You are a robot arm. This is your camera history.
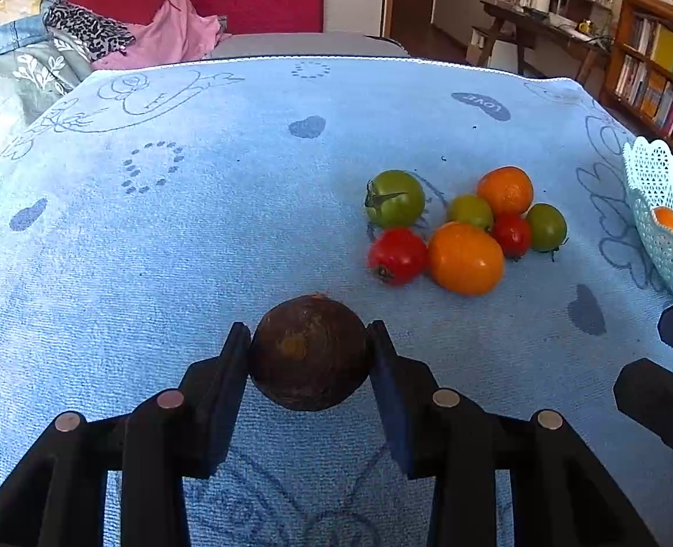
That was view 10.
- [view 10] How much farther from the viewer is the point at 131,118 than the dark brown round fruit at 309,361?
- About 16.5 centimeters.
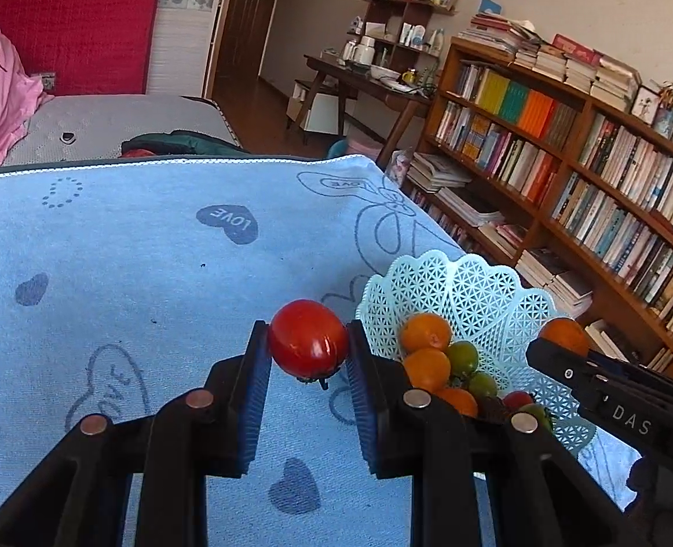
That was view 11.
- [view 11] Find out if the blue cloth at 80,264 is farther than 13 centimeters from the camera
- yes
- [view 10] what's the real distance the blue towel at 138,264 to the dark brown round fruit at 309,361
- That's roughly 12.2 centimeters.
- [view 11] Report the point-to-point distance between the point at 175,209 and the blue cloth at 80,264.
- 13.3 centimeters
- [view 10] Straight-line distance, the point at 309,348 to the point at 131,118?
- About 29.8 centimeters apart.
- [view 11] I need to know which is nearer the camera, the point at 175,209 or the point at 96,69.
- Going with the point at 175,209.
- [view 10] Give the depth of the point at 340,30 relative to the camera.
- The camera is 266.7 centimeters from the point at 340,30.
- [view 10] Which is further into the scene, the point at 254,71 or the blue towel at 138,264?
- Probably the point at 254,71.
